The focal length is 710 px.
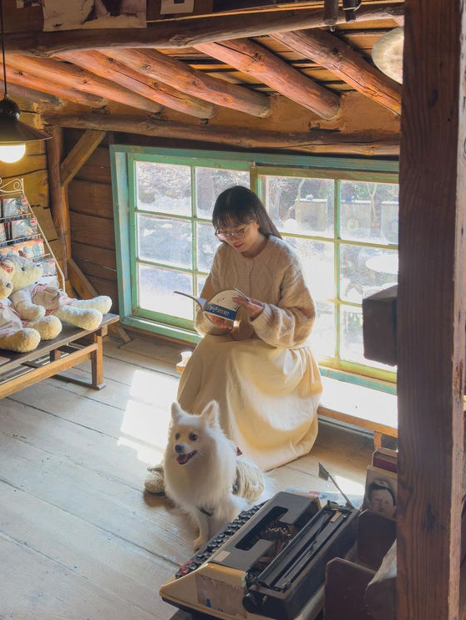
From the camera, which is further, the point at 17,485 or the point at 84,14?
the point at 17,485

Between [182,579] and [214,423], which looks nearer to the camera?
[182,579]

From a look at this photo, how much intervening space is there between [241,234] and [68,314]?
1.46m

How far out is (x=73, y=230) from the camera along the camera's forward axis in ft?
17.6

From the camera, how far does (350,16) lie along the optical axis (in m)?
1.87

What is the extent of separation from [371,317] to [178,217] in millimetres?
3644

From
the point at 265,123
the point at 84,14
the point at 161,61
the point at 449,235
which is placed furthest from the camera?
the point at 265,123

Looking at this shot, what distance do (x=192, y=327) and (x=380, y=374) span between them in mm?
1469

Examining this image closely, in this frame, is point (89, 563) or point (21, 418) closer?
point (89, 563)

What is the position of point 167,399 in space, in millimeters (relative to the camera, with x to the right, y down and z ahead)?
(-399, 547, 4339)

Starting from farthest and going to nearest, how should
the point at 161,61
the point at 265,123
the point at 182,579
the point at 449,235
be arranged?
1. the point at 265,123
2. the point at 161,61
3. the point at 182,579
4. the point at 449,235

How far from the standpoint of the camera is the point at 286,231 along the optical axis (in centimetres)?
417

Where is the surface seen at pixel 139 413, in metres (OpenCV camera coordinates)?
(-0.55, 0.60, 4.17)

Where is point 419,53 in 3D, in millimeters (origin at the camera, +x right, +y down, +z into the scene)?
(276, -379, 1056)

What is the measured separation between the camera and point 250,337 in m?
3.60

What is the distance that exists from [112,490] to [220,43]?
2077 millimetres

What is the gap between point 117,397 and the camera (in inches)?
173

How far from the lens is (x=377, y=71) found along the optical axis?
2950 mm

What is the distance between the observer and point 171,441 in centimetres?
277

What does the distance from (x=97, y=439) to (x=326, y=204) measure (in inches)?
71.2

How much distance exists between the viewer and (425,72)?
1.06m

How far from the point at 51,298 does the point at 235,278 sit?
4.48 feet

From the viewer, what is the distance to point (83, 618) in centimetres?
260
